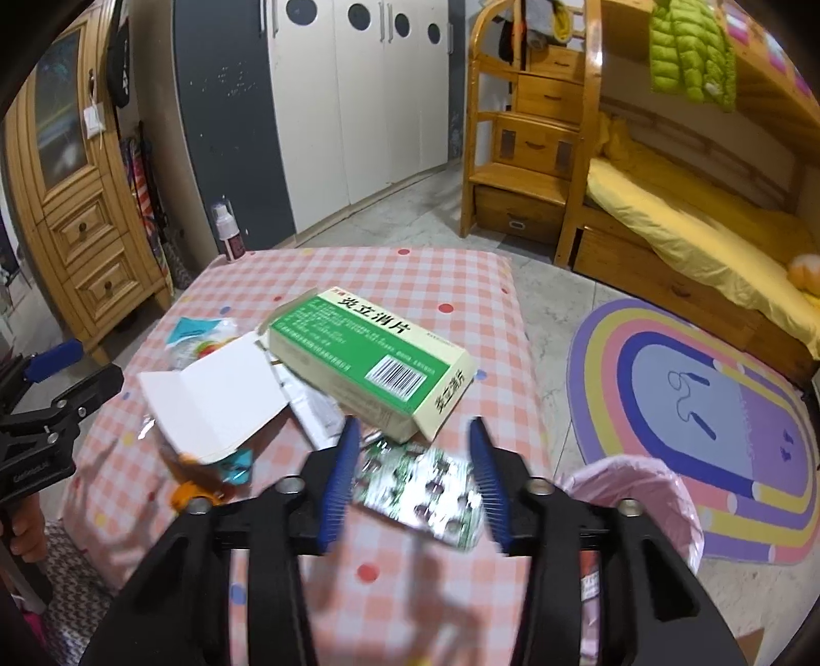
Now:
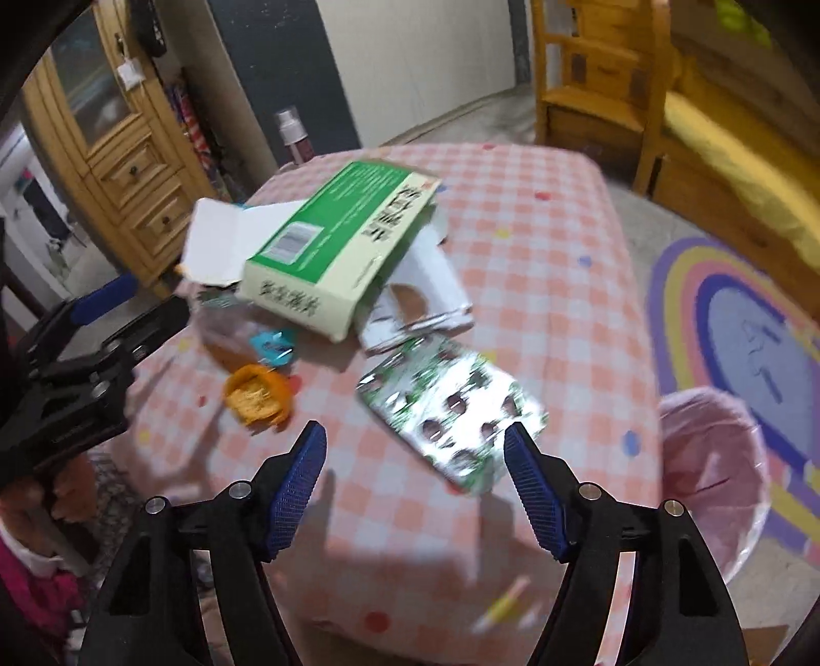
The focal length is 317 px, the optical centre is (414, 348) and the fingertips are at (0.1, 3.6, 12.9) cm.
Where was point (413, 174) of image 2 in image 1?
[330, 290]
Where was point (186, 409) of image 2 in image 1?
[136, 501]
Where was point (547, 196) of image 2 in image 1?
[450, 307]
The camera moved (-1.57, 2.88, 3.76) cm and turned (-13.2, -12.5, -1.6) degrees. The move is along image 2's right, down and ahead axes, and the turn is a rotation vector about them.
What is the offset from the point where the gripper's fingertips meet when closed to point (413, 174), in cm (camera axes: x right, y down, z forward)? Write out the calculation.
Same point in image 1: (330, 290)
Lens distortion: too large to triangulate
Depth ~ 21.9 cm
Right of the camera ~ -0.1 cm
Down from the camera ~ -13.5 cm
From the fingertips = (right, down, depth) - fingertips = (-0.1, -13.5, 21.9) - (0.1, 3.6, 12.9) = (-0.2, -17.1, 9.0) cm
Between the fingers? no
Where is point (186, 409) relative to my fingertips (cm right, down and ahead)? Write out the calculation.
Same point in image 1: (136, 501)
Lens distortion: too large to triangulate
Depth ~ 19.3 cm
Right of the camera ~ -17.3 cm
Down from the camera ~ 4.6 cm
From the fingertips = (right, down, depth) - fingertips = (-17.3, 4.6, 19.3) - (0.1, 3.6, 12.9) = (-17.4, 1.0, 6.4) cm
Between the fingers? no
